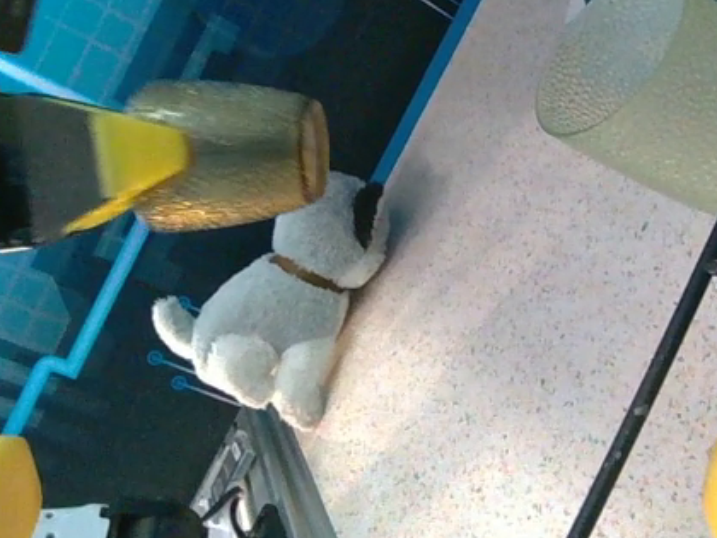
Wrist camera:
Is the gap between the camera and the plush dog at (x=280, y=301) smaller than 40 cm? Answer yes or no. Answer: no
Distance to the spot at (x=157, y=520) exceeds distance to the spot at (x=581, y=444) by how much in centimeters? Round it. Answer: Around 15 cm deeper.
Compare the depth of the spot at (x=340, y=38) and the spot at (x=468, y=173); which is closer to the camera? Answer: That's the spot at (x=468, y=173).
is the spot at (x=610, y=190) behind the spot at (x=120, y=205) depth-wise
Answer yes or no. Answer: yes
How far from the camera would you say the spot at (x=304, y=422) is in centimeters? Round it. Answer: 63 cm from the camera.
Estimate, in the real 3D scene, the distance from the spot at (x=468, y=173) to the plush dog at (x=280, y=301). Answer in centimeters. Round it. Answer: It comes to 21 cm.
